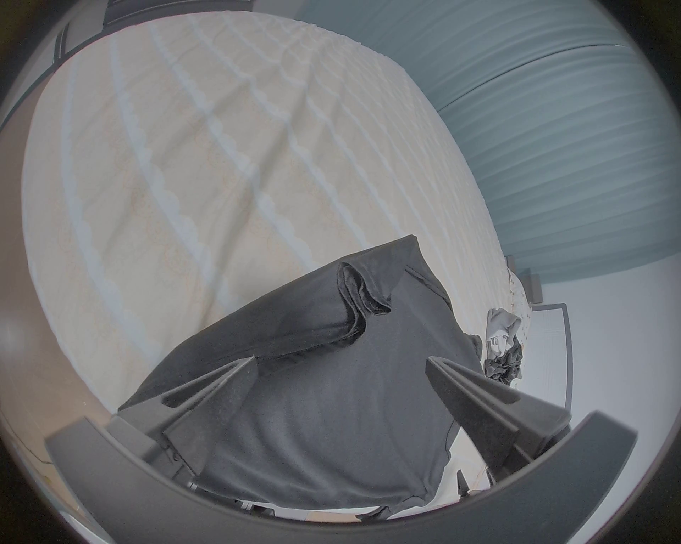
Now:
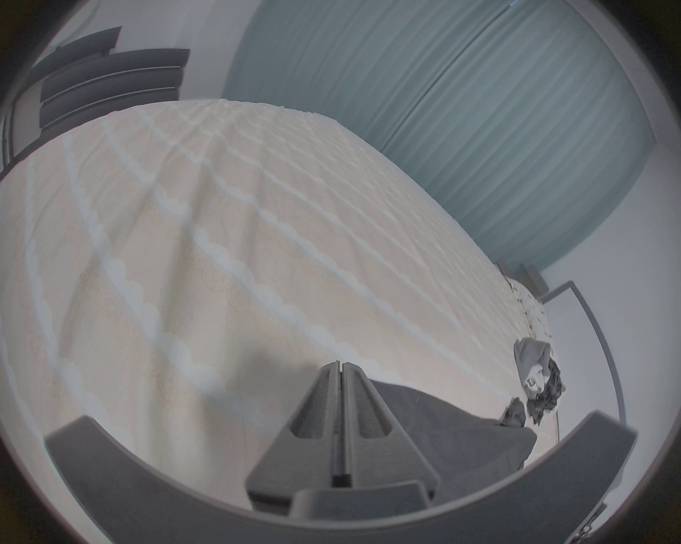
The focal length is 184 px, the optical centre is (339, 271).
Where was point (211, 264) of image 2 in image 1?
[315, 113]
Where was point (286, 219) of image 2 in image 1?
[355, 114]
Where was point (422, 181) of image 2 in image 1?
[467, 153]
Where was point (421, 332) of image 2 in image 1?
[419, 216]
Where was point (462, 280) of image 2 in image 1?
[464, 226]
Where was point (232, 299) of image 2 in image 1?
[324, 131]
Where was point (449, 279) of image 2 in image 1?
[453, 215]
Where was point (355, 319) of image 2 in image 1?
[382, 177]
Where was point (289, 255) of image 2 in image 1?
[354, 130]
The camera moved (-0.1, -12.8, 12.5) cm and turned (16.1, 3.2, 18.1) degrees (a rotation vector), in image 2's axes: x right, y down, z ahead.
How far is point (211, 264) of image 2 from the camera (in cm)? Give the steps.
Same point in image 1: (315, 113)
Lens distortion: too large to triangulate
Depth ≈ 12.9 cm
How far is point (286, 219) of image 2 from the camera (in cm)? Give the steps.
Same point in image 1: (355, 114)
Lens distortion: too large to triangulate
Depth ≈ 20.4 cm
